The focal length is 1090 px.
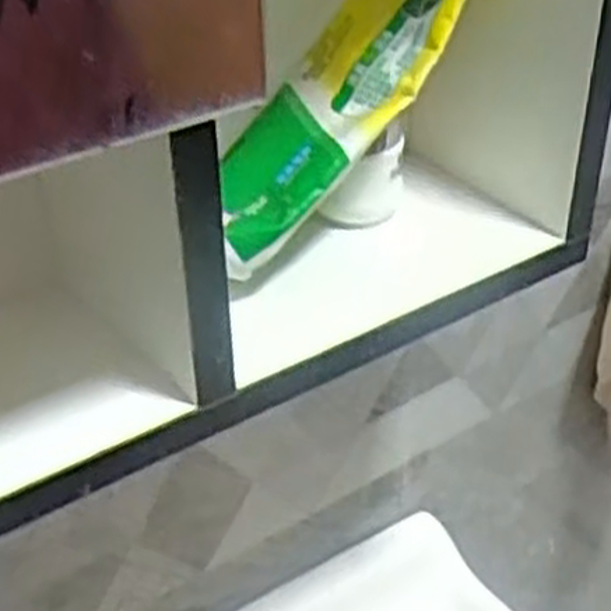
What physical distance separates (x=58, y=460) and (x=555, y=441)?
498mm

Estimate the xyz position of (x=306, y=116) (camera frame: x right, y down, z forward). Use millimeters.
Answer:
(1, -75, 449)

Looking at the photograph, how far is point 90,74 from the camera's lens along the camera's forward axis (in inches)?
23.20

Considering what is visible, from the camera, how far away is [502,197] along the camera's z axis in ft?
1.753

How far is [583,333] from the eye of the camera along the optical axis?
2.395 feet

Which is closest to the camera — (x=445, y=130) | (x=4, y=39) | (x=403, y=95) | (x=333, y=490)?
(x=403, y=95)

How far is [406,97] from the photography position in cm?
43.4

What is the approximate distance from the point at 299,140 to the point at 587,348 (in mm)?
371

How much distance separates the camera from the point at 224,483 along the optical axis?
0.586 m

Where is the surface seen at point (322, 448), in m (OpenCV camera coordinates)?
(0.010, 0.082, 0.623)

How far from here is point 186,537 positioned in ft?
1.909

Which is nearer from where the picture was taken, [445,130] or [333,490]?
[445,130]

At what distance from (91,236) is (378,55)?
134 millimetres

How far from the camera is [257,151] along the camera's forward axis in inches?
17.32

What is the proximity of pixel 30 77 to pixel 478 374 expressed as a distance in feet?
1.018

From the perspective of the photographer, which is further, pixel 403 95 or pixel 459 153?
pixel 459 153

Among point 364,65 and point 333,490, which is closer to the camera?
point 364,65

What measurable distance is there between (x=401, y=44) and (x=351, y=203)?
6.8 cm

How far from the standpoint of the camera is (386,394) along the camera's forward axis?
63.3 cm

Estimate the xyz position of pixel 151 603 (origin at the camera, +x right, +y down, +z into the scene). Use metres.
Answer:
(-0.084, 0.162, 0.585)

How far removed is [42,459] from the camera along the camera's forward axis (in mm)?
364

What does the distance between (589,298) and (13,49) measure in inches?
14.92

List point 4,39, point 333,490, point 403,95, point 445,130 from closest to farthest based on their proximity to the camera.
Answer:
point 403,95
point 445,130
point 4,39
point 333,490
